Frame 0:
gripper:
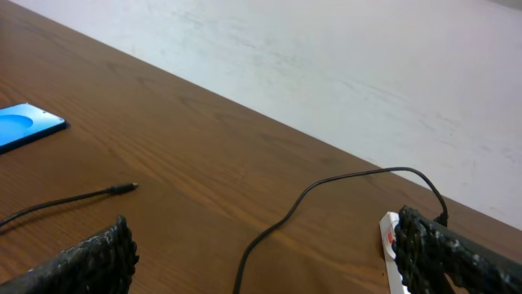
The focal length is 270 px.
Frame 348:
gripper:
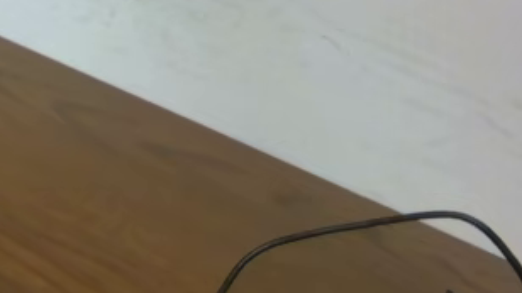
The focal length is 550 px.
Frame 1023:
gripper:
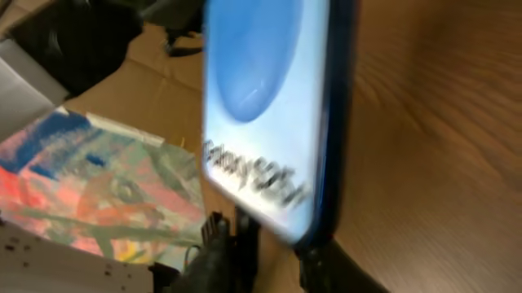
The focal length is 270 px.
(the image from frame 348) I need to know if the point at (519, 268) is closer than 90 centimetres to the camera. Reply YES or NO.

YES

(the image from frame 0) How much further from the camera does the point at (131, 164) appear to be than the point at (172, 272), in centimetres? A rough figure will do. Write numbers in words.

eleven centimetres

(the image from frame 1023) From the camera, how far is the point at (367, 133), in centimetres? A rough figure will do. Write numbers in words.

thirty-five centimetres

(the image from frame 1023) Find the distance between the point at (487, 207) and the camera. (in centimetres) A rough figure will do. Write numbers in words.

twenty-two centimetres

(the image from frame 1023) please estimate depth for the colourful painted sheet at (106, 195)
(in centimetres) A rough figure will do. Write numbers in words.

ninety-one centimetres

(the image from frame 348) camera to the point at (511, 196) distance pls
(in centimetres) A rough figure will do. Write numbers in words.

sixty-two centimetres

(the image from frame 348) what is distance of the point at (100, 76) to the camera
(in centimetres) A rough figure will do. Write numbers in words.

sixty-two centimetres

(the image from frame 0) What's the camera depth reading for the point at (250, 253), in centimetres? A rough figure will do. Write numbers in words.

twenty-nine centimetres

